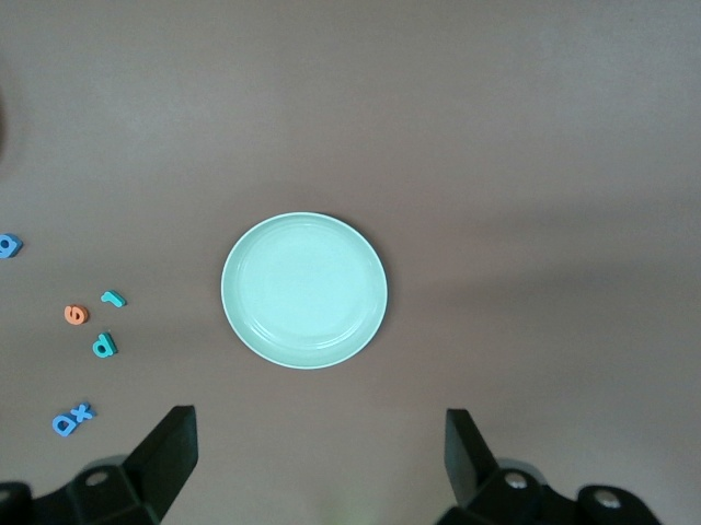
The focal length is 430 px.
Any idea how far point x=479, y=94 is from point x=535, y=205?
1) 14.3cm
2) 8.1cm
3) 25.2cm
1

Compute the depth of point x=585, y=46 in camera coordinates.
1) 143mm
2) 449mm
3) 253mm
2

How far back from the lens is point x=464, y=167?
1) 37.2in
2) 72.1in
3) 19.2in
3

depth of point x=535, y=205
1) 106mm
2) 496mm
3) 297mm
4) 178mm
2

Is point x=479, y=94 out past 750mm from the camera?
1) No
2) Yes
1

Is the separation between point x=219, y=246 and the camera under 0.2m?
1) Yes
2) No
2

